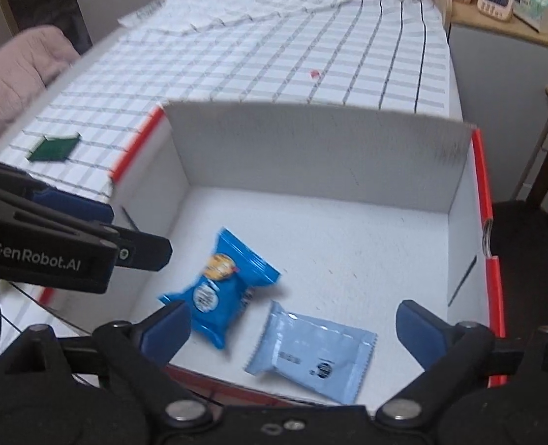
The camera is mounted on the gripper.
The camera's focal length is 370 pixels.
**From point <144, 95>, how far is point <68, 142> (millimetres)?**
148 millimetres

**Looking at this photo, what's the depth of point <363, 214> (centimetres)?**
34.6 centimetres

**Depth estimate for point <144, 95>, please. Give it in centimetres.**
54.7 centimetres

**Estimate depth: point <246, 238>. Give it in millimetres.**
348 millimetres

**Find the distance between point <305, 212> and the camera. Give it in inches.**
14.0 inches

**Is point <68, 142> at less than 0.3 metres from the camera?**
no

